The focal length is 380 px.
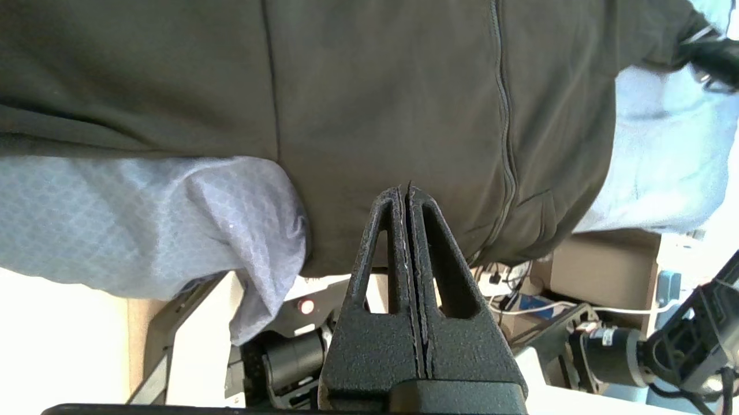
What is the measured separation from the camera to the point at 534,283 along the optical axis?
1.38 meters

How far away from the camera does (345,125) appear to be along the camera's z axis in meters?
0.26

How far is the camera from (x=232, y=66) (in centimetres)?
20.9

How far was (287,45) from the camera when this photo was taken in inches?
8.76

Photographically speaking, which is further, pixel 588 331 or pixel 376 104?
pixel 588 331

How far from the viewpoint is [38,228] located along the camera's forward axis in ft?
0.71

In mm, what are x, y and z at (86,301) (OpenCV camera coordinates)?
(-467, 146, 611)

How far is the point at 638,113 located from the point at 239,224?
0.78 metres

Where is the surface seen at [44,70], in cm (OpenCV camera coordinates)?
(-16.3, -7.2, 18.6)

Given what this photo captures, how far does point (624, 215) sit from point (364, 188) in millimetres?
681

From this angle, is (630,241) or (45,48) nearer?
(45,48)

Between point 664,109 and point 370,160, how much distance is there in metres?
0.78

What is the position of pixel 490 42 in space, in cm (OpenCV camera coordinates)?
(11.4, -16.2, 35.3)

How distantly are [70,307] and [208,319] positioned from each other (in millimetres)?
251

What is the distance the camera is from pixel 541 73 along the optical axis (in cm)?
41.8

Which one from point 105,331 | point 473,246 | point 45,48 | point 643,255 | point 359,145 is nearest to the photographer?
point 45,48

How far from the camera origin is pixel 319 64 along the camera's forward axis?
0.777 feet

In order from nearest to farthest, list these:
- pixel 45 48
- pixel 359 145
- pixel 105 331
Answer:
pixel 45 48, pixel 359 145, pixel 105 331

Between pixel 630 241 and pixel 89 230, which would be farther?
pixel 630 241

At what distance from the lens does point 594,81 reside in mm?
497

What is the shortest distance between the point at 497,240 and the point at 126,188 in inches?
15.31

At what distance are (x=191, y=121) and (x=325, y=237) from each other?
12.6 cm

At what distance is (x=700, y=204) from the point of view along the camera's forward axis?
0.96 m
